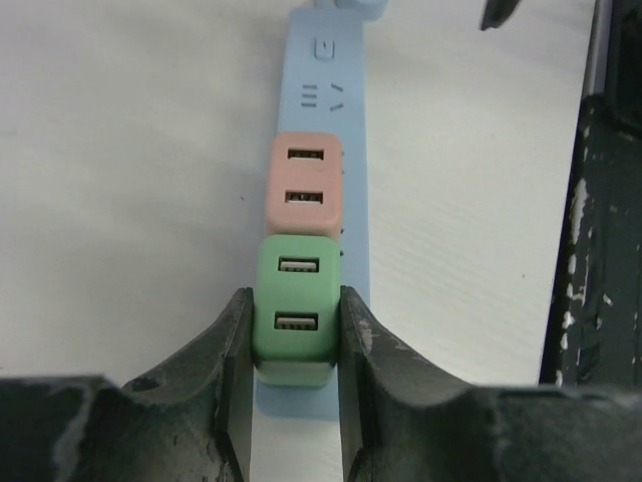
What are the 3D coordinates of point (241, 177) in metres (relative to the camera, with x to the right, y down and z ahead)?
(-0.043, -0.034, 0.233)

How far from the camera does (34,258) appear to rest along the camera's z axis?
7.73 inches

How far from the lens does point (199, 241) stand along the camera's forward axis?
0.213 metres

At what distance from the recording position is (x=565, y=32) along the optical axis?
33.2 cm

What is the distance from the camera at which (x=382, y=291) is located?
0.718 feet

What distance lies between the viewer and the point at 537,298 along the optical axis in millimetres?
232

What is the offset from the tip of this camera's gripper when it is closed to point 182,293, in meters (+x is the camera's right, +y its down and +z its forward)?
(-0.058, 0.006, 0.052)

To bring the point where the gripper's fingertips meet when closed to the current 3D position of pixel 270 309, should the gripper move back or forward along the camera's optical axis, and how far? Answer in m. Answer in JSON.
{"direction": "back", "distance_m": 0.025}

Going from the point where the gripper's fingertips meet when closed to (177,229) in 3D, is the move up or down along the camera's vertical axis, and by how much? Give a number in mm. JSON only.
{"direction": "up", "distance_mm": 25}

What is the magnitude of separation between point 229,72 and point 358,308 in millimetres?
198

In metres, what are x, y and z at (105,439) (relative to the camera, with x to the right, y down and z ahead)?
(-0.019, 0.017, 0.037)

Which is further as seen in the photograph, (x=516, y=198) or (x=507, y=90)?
(x=507, y=90)

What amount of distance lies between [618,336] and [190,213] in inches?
9.09

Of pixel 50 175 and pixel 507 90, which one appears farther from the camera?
pixel 507 90

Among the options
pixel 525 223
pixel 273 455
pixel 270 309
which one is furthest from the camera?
pixel 525 223

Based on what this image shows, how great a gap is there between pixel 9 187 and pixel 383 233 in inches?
7.54

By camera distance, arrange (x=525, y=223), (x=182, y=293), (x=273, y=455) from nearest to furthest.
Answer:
(x=273, y=455)
(x=182, y=293)
(x=525, y=223)

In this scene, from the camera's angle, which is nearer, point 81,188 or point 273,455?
point 273,455

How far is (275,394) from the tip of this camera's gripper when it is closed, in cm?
3.8

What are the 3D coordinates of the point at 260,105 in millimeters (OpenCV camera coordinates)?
(-36, -80, 255)

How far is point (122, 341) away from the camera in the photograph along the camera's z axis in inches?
7.40

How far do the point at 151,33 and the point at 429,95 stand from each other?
179mm

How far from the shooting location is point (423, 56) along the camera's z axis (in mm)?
295

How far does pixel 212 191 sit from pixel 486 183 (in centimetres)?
15.8

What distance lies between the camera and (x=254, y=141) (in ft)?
0.801

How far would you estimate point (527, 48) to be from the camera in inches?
12.46
